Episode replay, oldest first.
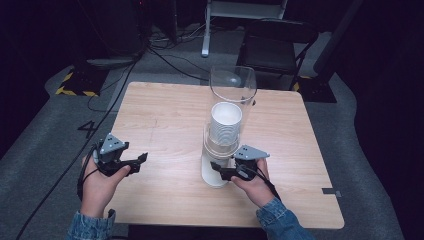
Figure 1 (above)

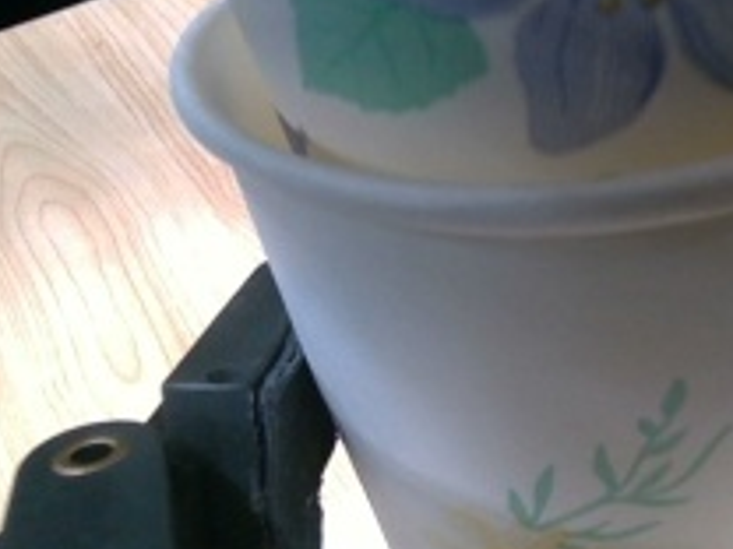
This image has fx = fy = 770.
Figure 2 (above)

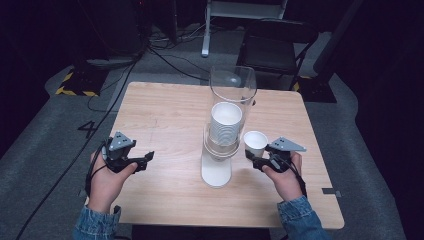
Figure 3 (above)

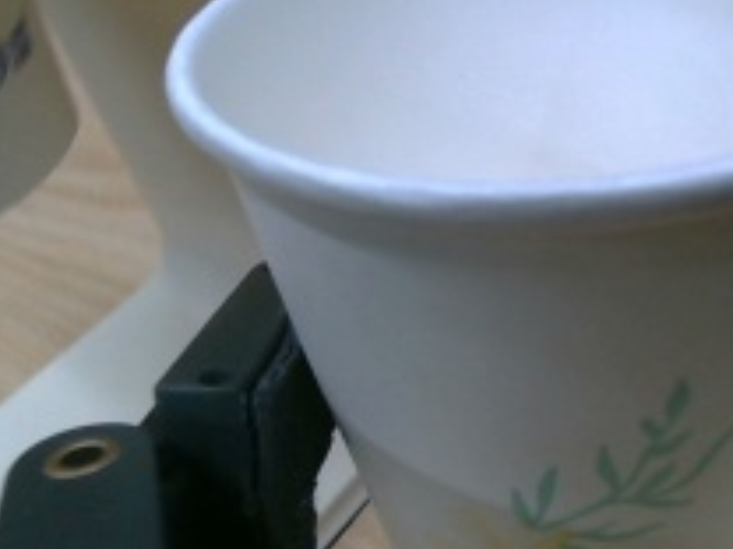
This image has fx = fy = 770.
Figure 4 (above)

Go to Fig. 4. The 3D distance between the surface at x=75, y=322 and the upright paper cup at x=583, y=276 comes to 25 centimeters.
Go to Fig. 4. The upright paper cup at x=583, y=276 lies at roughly 5 centimeters from the camera.
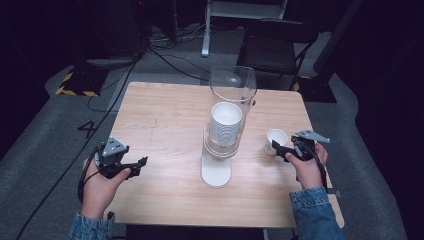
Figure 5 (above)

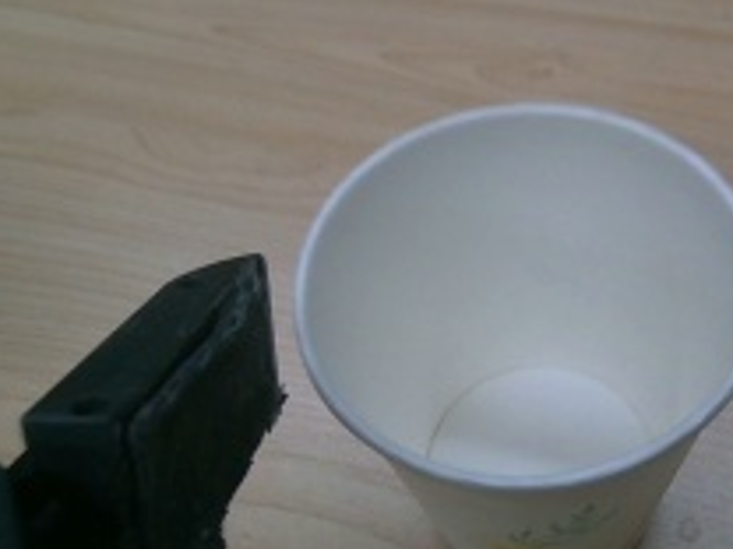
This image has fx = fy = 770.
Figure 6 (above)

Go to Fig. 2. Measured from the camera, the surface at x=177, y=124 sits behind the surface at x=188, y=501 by 25 centimeters.
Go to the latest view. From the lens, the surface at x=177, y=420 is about 7 centimeters away.
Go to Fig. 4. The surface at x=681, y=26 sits 8 centimeters from the camera.
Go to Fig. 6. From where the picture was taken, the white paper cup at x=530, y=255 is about 16 centimeters away.
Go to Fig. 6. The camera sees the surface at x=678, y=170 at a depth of 12 centimeters.
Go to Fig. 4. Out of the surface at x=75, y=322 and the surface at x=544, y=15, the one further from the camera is the surface at x=75, y=322.
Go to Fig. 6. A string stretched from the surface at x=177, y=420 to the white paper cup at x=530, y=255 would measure 10 centimeters.
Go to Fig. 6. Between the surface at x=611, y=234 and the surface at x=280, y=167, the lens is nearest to the surface at x=611, y=234.
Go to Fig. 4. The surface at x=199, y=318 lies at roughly 24 centimeters from the camera.
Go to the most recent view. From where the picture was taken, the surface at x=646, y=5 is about 28 centimeters away.
